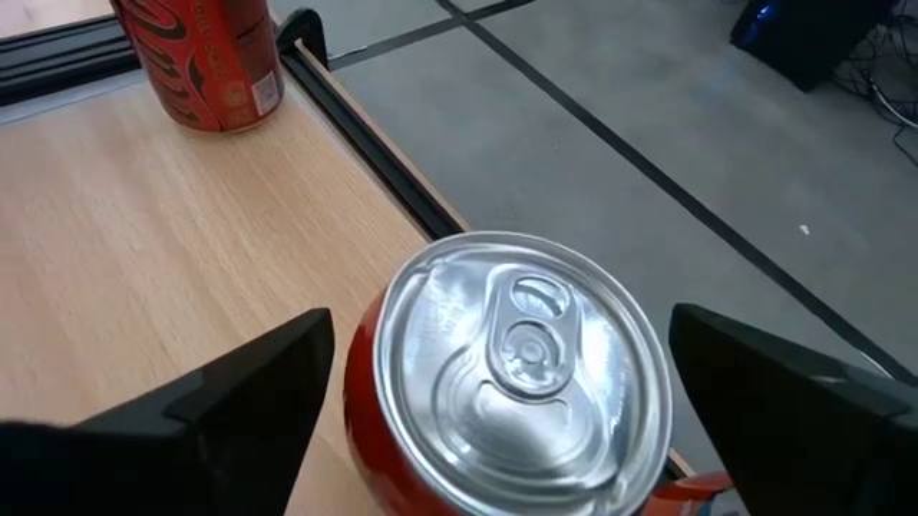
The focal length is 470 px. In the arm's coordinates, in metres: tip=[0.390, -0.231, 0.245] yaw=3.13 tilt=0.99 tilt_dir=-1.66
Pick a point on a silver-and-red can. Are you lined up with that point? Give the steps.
Silver-and-red can: at (508, 394)
Where the gripper would land, going straight down: (456, 445)
Gap right in the picture ~ 0.001 m
Gap up in the picture ~ -0.013 m, ignoring height (the point only appears above the landing spot because of the viewpoint)
Picture right, in the arm's axes = (cos(yaw), sin(yaw)) = (cos(3.13), sin(3.13)) = (-1.000, 0.012)
Picture up, in the arm's axes = (-sin(yaw), cos(yaw)) = (-0.012, -1.000)
Move = gap right * picture right + gap up * picture up = 0.001 * (-1.000, 0.012) + (-0.013) * (-0.012, -1.000) = (-0.001, 0.013) m
New position = tip + move = (0.390, -0.231) + (-0.001, 0.013) = (0.389, -0.218) m
Length of the move = sqrt((-0.001)**2 + 0.013**2) = 0.013 m
Lined up (within 0.02 m)? 0.013 < 0.02, so yes
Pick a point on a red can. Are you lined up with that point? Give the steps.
Red can: at (202, 40)
Where the gripper would land, going straight down: (456, 445)
Gap right in the picture ~ -0.123 m
Gap up in the picture ~ 0.152 m
Picture right, in the arm's axes = (cos(yaw), sin(yaw)) = (cos(3.13), sin(3.13)) = (-1.000, 0.012)
Picture up, in the arm's axes = (-sin(yaw), cos(yaw)) = (-0.012, -1.000)
Move = gap right * picture right + gap up * picture up = -0.123 * (-1.000, 0.012) + 0.152 * (-0.012, -1.000) = (0.121, -0.153) m
New position = tip + move = (0.390, -0.231) + (0.121, -0.153) = (0.511, -0.384) m
Length of the move = sqrt(0.121**2 + (-0.153)**2) = 0.195 m
Lined up (within 0.02 m)? 0.195 >= 0.02, so no
